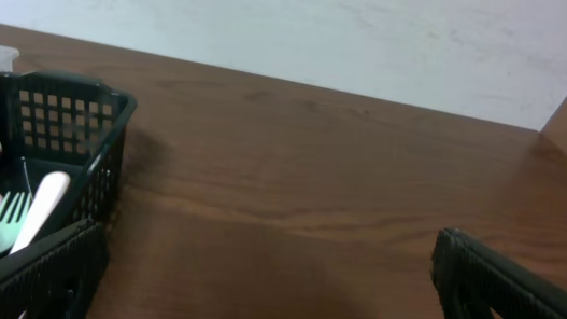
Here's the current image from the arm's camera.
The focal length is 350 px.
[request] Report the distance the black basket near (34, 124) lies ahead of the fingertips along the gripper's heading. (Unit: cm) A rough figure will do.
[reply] Approx. 22 cm
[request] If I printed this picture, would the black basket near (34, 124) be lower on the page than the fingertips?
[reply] No
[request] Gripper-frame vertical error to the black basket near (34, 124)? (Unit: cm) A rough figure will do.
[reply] Down by 6 cm
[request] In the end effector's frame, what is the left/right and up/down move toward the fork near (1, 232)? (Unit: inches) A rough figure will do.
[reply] Left by 8 in; down by 4 in
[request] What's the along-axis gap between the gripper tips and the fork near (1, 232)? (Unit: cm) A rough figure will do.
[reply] Approx. 13 cm
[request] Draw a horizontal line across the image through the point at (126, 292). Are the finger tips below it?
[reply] No
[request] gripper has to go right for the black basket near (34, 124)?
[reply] No
